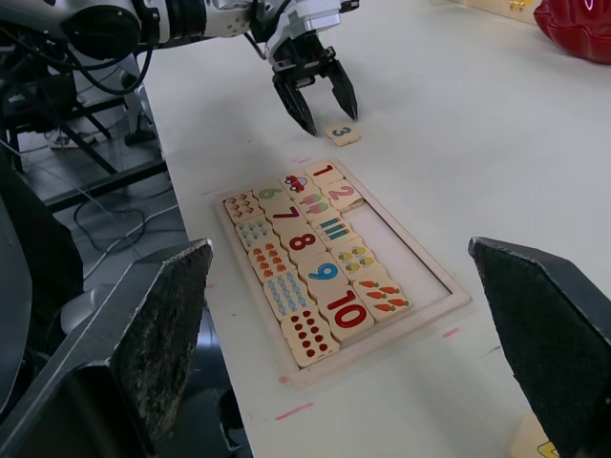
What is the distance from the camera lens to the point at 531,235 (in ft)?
0.902

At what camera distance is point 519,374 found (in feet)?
0.264

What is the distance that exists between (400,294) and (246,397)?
0.118 m

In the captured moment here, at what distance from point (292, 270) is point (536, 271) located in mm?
213

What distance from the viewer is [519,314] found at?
79 mm

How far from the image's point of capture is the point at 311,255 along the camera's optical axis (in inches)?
11.26

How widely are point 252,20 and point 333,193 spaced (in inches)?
9.42

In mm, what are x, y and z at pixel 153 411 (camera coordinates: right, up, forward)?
(-27, -33, 65)

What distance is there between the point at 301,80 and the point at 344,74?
0.162ft

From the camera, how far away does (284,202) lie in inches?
13.25

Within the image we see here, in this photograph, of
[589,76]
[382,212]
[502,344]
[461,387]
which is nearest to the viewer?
[502,344]

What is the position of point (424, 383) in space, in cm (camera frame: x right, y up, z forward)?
(6.9, -9.0, 21.0)

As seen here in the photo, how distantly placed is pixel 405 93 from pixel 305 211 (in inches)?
9.42

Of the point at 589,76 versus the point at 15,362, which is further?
the point at 589,76

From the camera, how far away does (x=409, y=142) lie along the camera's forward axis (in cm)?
38.3

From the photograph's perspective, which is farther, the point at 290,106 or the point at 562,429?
the point at 290,106

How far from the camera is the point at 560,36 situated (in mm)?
454

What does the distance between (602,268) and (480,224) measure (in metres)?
0.083

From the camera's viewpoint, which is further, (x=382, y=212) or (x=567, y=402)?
(x=382, y=212)

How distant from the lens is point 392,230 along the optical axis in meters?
0.297

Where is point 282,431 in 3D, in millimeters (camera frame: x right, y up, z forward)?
(-12, -113, 202)

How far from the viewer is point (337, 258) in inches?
11.04

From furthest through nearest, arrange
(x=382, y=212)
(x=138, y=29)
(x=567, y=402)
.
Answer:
(x=138, y=29), (x=382, y=212), (x=567, y=402)
